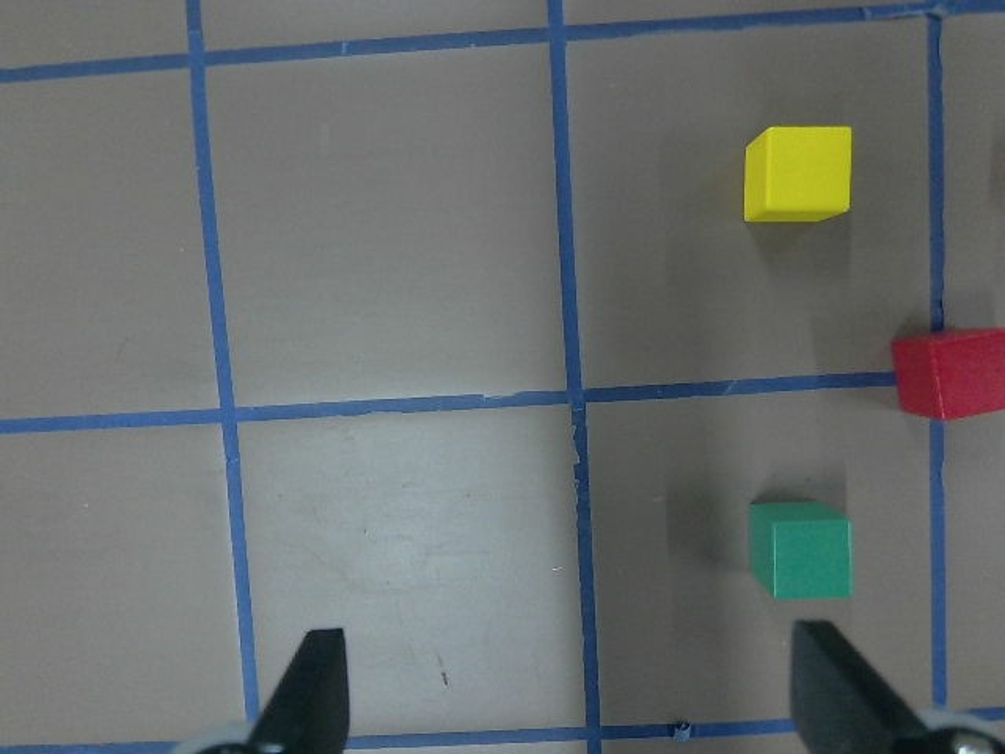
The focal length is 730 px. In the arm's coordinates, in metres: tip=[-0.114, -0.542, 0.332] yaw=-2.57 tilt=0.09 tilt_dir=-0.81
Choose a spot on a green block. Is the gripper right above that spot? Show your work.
Green block: pixel (801, 541)
Spot straight below the gripper: (537, 450)
Error right in the image ≈ 0.159 m
Error up in the image ≈ -0.052 m
Image right, in the arm's axes = (cos(yaw), sin(yaw)) = (cos(-2.57), sin(-2.57)) = (-0.841, -0.541)
Image up, in the arm's axes = (-sin(yaw), cos(yaw)) = (0.541, -0.841)
Move = error right × image right + error up × image up = 0.159 × (-0.841, -0.541) + (-0.052) × (0.541, -0.841) = (-0.162, -0.042) m
Goal = tip + move = (-0.114, -0.542) + (-0.162, -0.042) = (-0.276, -0.584) m
Length of the move = √((-0.162)² + (-0.042)²) = 0.167 m
Lined up (within 0.02 m)? 0.167 ≥ 0.02, so no
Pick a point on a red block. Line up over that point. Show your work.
Red block: pixel (950, 373)
Spot straight below the gripper: (537, 450)
Error right in the image ≈ 0.248 m
Error up in the image ≈ 0.049 m
Image right, in the arm's axes = (cos(yaw), sin(yaw)) = (cos(-2.57), sin(-2.57)) = (-0.841, -0.541)
Image up, in the arm's axes = (-sin(yaw), cos(yaw)) = (0.541, -0.841)
Move = error right × image right + error up × image up = 0.248 × (-0.841, -0.541) + 0.049 × (0.541, -0.841) = (-0.182, -0.175) m
Goal = tip + move = (-0.114, -0.542) + (-0.182, -0.175) = (-0.296, -0.717) m
Length of the move = √((-0.182)² + (-0.175)²) = 0.252 m
Lined up to begin with (within 0.02 m)? 0.252 ≥ 0.02, so no
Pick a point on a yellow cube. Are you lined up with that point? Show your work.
Yellow cube: pixel (796, 181)
Spot straight below the gripper: (537, 450)
Error right in the image ≈ 0.156 m
Error up in the image ≈ 0.165 m
Image right, in the arm's axes = (cos(yaw), sin(yaw)) = (cos(-2.57), sin(-2.57)) = (-0.841, -0.541)
Image up, in the arm's axes = (-sin(yaw), cos(yaw)) = (0.541, -0.841)
Move = error right × image right + error up × image up = 0.156 × (-0.841, -0.541) + 0.165 × (0.541, -0.841) = (-0.042, -0.223) m
Goal = tip + move = (-0.114, -0.542) + (-0.042, -0.223) = (-0.156, -0.765) m
Length of the move = √((-0.042)² + (-0.223)²) = 0.227 m
Lined up (within 0.02 m)? 0.227 ≥ 0.02, so no
